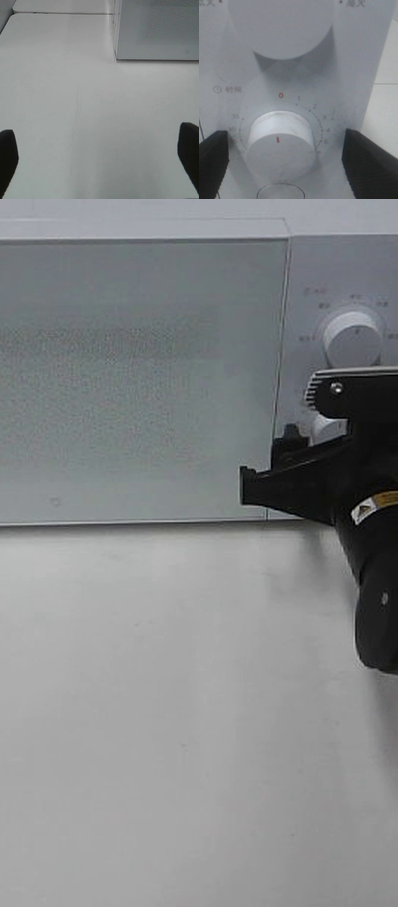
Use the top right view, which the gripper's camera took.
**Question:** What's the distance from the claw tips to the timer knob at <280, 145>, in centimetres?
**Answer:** approximately 1.3 centimetres

